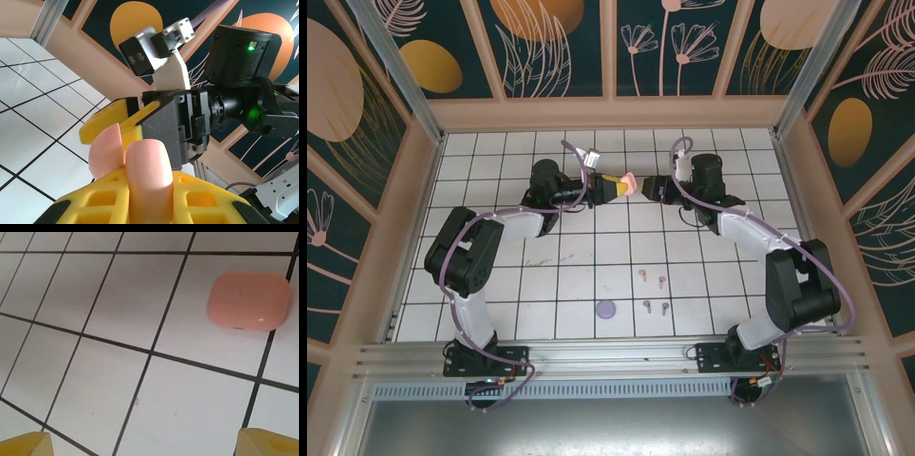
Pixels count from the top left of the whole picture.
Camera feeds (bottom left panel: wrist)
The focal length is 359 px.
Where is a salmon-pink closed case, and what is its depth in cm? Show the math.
Position in the image: (250, 301)
Edges: (208, 296), (291, 304)
Apparent size = sqrt((291 - 208)**2 + (304 - 296)**2) = 83 px
True size ~ 6.0 cm
Depth = focal length * true size / apparent size = 359 * 6.0 / 83 = 26.0 cm
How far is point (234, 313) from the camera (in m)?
0.261
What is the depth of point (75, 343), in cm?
38.6
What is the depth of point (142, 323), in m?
0.337
